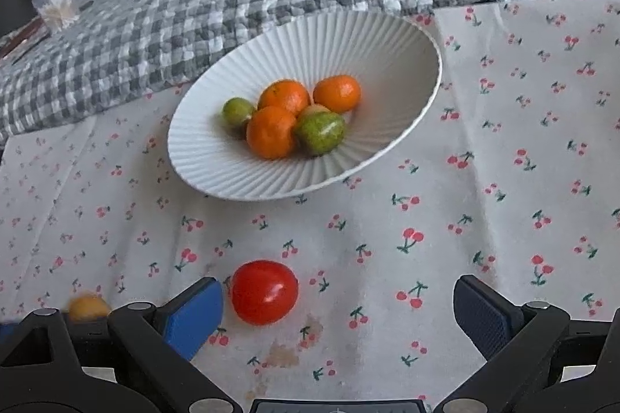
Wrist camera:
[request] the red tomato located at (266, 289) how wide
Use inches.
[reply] 1.5 in
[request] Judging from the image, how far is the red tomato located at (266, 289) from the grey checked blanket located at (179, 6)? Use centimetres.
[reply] 37.6 cm
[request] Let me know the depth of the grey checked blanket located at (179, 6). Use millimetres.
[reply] 453 mm
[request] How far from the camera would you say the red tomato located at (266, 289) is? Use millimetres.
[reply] 225 mm
